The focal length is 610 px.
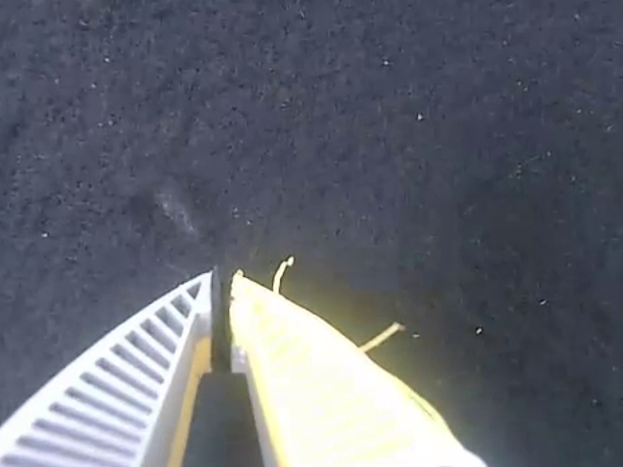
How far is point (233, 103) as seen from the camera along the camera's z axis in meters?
0.155

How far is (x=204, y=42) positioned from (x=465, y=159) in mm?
76

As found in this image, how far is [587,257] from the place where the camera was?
165 mm

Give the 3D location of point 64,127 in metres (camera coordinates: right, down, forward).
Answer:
(-0.061, -0.026, 0.146)

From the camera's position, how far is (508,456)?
0.151m

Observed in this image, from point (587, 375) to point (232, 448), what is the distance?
9.0 cm

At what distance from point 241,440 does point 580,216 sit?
0.105 metres

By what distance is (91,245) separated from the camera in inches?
5.60

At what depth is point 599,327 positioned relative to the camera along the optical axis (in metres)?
0.162

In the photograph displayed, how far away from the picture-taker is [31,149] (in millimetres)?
144

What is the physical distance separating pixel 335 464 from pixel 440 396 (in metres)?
0.076

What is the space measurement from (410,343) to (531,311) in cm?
3.3

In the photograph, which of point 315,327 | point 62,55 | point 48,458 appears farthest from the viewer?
point 62,55

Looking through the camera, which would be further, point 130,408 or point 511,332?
point 511,332

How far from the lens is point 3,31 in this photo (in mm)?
148

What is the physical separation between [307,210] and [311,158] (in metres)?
0.014

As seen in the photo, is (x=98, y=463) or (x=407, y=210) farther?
(x=407, y=210)

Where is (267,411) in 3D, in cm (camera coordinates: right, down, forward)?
(-0.7, 2.7, 9.4)

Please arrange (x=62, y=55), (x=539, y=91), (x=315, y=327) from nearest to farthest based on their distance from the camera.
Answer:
(x=315, y=327)
(x=62, y=55)
(x=539, y=91)

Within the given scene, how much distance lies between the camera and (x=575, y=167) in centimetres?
17.0

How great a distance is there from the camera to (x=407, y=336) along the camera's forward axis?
152mm

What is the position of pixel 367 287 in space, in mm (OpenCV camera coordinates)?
(14, 13, 153)

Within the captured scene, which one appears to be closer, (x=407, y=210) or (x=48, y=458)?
(x=48, y=458)
